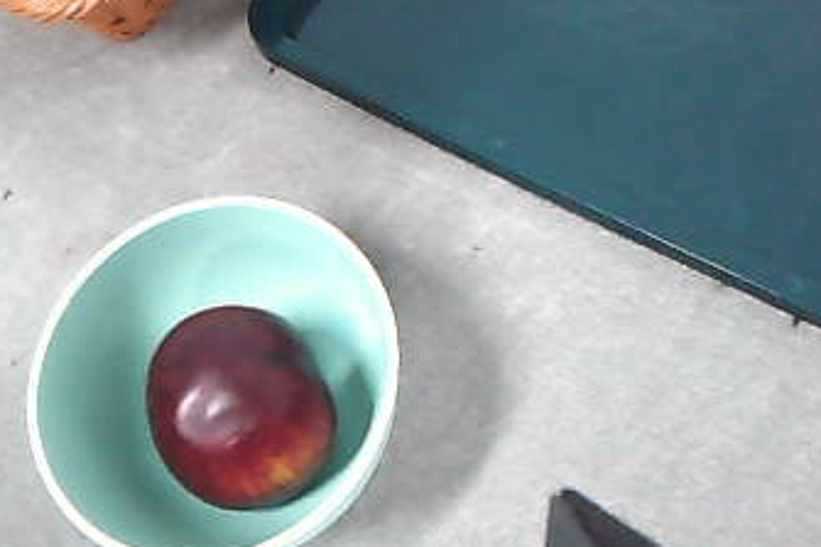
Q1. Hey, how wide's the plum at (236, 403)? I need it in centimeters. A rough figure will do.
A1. 6 centimeters

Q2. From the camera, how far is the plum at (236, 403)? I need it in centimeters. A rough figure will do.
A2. 33 centimeters

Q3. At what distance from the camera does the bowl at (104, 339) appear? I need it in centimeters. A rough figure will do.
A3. 39 centimeters

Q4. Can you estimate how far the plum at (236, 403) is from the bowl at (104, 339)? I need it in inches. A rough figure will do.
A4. 3 inches

